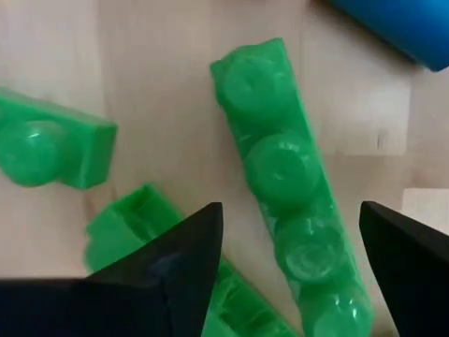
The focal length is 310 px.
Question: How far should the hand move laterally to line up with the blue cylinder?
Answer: right: 0.046 m

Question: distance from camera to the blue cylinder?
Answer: 0.103 m

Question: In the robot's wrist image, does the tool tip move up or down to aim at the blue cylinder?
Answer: up

